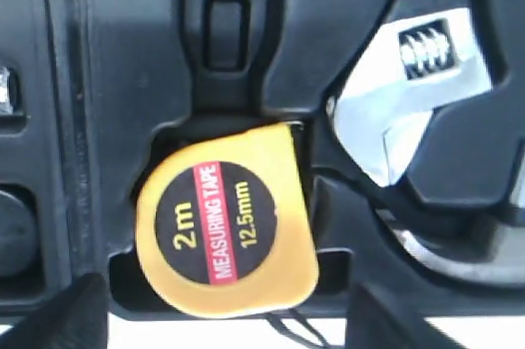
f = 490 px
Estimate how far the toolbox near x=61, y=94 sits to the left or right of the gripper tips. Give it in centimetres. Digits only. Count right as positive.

-4.7

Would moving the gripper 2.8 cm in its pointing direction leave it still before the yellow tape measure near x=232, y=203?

yes

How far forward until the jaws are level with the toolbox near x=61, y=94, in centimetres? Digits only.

5.0

